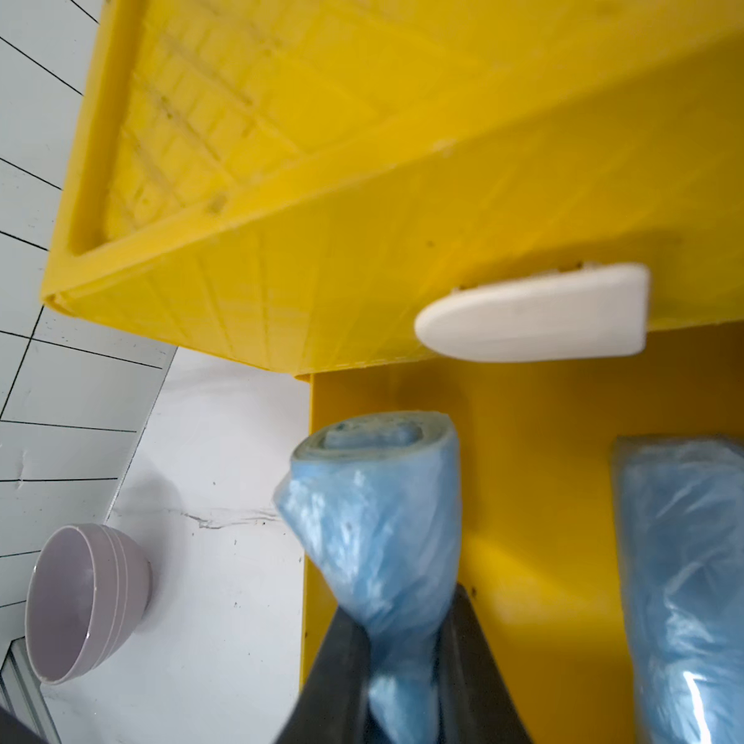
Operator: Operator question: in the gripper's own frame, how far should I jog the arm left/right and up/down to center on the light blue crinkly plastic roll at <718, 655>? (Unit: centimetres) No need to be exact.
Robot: The sideways and vertical offset from the gripper's axis to the light blue crinkly plastic roll at <718, 655> is 8 centimetres right and 3 centimetres down.
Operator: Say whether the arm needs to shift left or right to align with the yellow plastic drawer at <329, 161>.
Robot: Left, judging by the image.
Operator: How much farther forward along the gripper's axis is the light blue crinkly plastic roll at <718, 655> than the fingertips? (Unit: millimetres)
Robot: I'd say 7 millimetres.
